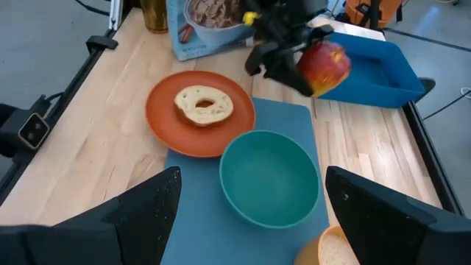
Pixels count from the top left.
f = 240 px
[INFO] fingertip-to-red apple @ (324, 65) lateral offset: Right 12 centimetres
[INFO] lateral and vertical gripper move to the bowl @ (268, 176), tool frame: Right 5 centimetres and down 15 centimetres
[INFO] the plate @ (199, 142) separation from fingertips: 31 centimetres
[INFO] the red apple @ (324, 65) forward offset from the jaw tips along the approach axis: 26 centimetres
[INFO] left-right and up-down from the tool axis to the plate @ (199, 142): Left 7 centimetres and down 10 centimetres
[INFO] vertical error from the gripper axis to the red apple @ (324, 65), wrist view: Up 3 centimetres
